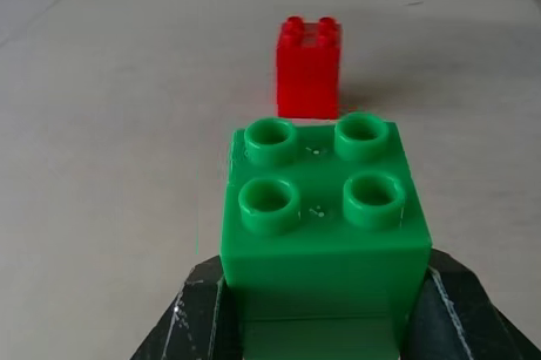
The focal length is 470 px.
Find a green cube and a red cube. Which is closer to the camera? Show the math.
Green cube: at (326, 236), depth ≈ 7.3 cm
Red cube: at (309, 48), depth ≈ 21.8 cm
Comparison: 7.3 < 21.8
Answer: green cube
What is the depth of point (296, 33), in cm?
22.2
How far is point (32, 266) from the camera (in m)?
0.173
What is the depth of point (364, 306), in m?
0.080
